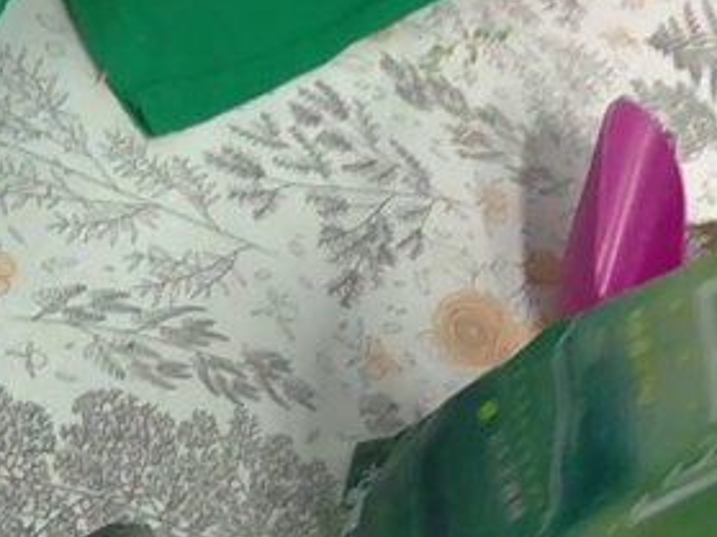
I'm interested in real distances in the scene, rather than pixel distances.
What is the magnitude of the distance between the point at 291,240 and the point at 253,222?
1.7cm

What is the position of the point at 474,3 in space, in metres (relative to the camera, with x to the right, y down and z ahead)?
(0.059, -0.130, 0.566)

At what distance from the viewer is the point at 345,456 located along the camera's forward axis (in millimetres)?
425

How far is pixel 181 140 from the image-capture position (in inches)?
18.12

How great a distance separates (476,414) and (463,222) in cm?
18.6

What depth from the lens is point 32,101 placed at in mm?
441

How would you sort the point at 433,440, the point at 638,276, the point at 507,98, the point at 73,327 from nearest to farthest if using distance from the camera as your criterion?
the point at 433,440
the point at 73,327
the point at 638,276
the point at 507,98

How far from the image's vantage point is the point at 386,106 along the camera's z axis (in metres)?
0.512

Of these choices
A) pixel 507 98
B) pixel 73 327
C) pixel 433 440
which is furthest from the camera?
pixel 507 98

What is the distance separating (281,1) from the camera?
50.8cm

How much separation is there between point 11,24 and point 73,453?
17.2cm

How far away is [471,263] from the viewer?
1.616ft

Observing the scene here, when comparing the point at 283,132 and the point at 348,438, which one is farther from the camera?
the point at 283,132

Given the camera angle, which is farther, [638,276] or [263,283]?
[638,276]

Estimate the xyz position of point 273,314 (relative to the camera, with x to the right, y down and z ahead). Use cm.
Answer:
(-3.2, 1.9, 44.1)

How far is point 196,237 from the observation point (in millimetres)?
443

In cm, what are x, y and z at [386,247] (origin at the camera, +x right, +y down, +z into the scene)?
(1.3, -0.8, 47.7)

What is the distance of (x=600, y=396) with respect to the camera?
277 millimetres

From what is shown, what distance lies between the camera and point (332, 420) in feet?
1.411

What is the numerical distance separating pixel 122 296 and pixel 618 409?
0.700 feet

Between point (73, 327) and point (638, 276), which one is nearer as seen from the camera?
point (73, 327)

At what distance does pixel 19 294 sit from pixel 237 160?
0.353ft

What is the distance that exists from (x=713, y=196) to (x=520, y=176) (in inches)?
4.87
